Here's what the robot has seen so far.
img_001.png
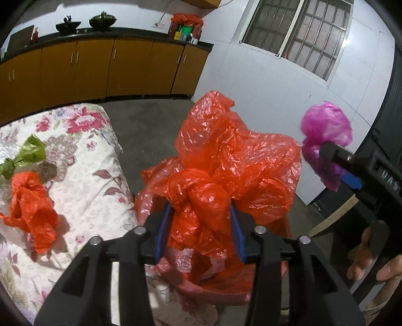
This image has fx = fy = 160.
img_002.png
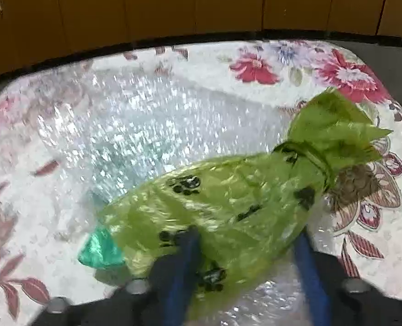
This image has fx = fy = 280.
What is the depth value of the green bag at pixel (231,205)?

11.8 cm

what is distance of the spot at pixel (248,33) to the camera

149.9 cm

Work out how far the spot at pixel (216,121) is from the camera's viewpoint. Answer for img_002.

17.0 cm

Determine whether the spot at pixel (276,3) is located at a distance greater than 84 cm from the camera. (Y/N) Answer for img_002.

Y

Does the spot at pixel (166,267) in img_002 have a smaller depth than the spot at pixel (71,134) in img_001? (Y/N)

Y

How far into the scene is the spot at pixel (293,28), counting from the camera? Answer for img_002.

145.2 cm

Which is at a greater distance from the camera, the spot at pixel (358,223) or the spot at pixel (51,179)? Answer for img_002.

the spot at pixel (51,179)

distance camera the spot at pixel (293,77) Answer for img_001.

99.7 cm

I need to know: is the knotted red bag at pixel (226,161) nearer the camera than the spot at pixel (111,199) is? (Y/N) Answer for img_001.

Y

